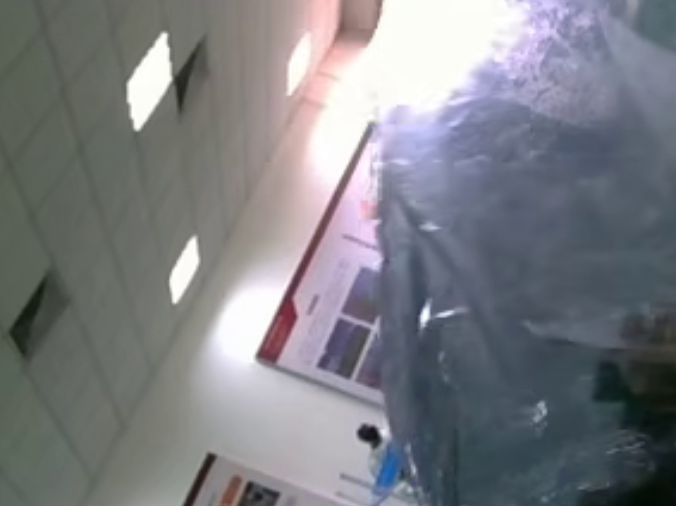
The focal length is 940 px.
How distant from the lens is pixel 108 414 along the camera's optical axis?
316.55 inches

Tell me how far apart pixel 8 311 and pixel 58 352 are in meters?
0.937

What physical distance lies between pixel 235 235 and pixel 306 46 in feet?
6.699

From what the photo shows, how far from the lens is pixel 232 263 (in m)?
9.296

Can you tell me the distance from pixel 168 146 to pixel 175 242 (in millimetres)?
1143

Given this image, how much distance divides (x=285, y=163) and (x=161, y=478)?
3.295 m

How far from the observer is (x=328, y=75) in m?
10.090

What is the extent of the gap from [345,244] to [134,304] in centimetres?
242.2

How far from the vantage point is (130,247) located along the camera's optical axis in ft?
23.761

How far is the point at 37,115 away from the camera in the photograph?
5.322 metres

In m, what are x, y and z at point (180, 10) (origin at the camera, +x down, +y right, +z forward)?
(-1.690, -1.088, 6.526)

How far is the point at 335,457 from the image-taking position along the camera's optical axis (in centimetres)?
844.9

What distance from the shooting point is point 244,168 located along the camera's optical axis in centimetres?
899.8

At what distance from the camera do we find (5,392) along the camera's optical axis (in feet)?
20.487

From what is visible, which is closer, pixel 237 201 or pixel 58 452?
pixel 58 452

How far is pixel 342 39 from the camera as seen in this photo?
10268mm

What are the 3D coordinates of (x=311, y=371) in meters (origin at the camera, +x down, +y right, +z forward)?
(1.091, -0.229, 8.882)

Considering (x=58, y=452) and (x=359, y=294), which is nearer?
(x=58, y=452)

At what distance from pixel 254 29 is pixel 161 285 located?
231.0 cm

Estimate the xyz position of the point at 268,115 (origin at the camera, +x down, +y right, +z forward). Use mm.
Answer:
(-1343, -660, 9145)
